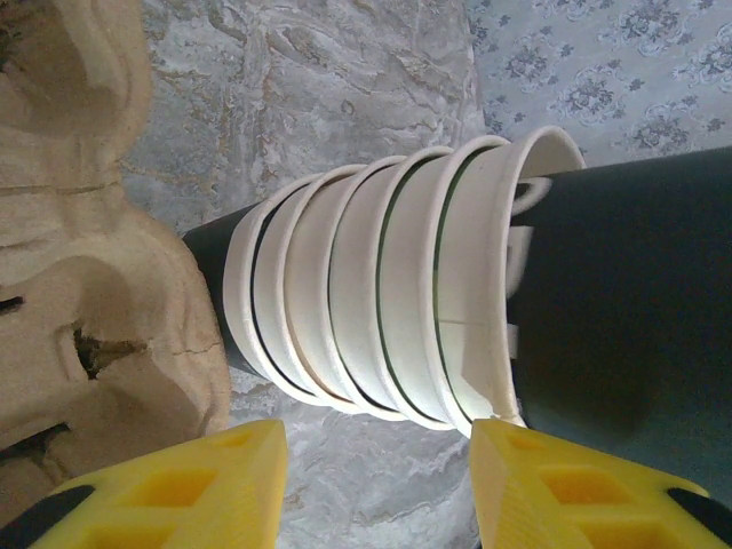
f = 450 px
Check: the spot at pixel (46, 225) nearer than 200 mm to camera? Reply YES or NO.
YES
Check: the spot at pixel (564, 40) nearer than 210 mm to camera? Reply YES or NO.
NO
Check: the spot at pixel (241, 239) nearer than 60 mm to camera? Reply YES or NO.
NO
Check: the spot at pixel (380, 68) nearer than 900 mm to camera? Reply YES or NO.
YES
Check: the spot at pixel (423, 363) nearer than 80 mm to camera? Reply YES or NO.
NO
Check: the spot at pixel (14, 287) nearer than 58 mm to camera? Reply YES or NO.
NO
